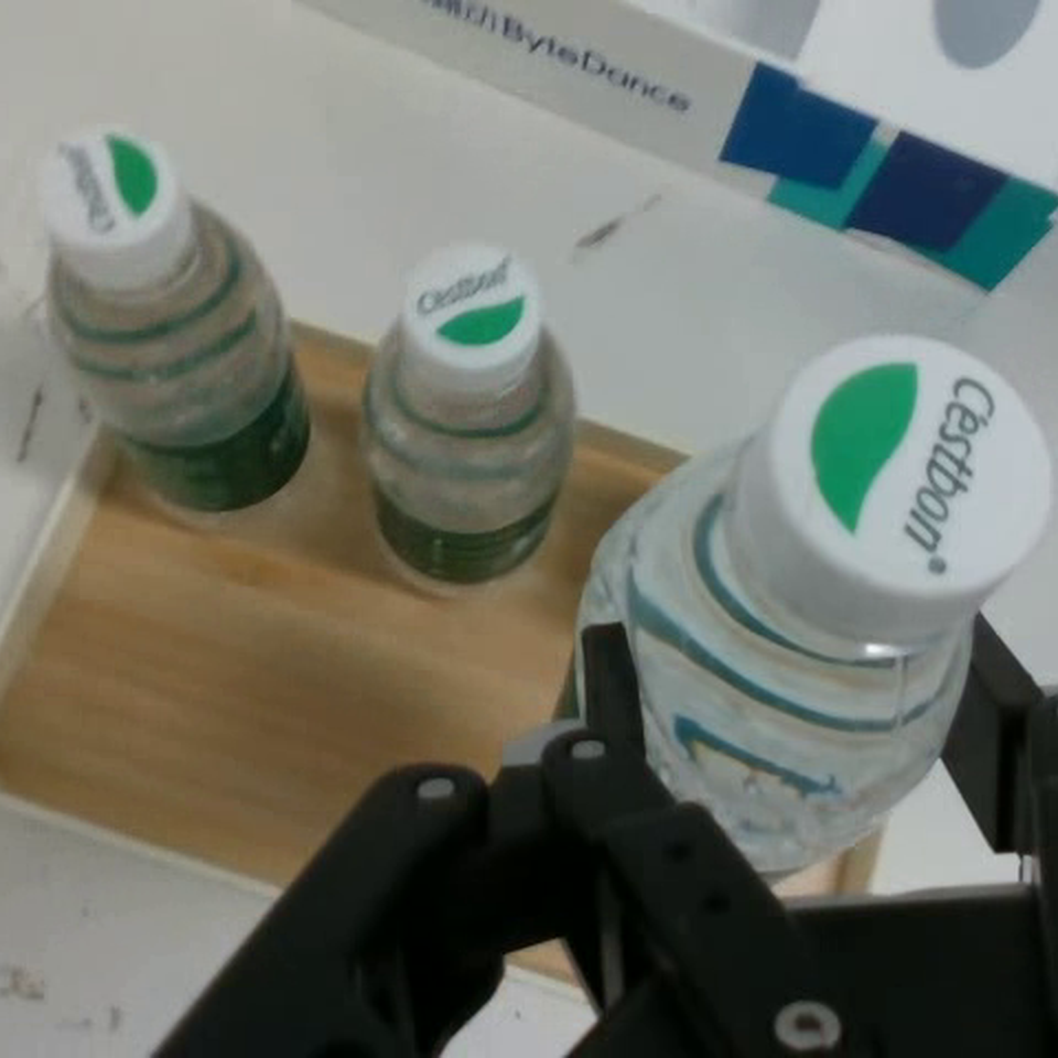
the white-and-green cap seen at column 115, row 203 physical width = 0.030 meters
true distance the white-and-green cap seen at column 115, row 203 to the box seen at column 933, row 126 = 0.293 meters
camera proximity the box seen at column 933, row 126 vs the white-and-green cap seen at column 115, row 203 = The white-and-green cap
